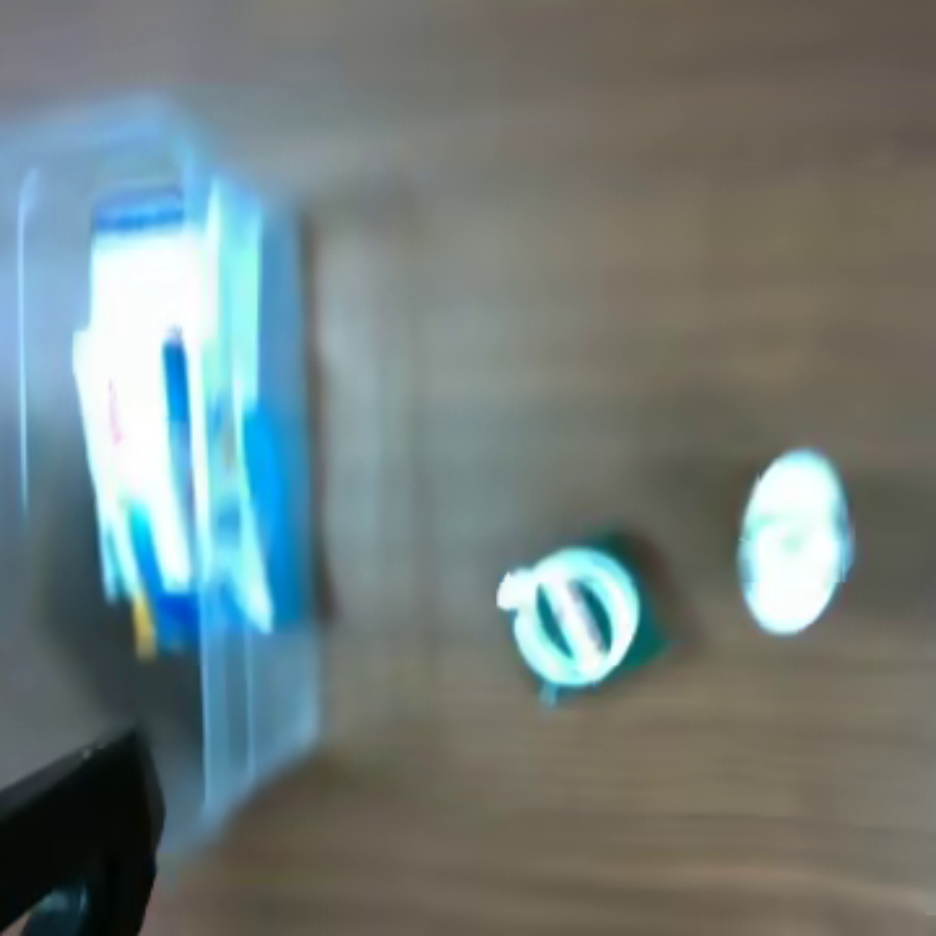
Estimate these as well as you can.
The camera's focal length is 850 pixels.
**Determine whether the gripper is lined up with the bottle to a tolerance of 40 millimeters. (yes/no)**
No

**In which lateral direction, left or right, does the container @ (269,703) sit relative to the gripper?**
left

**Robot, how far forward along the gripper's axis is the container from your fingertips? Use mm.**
281

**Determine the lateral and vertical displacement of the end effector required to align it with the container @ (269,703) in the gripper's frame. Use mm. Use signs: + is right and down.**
(-170, 230)

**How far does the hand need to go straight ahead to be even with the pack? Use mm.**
247

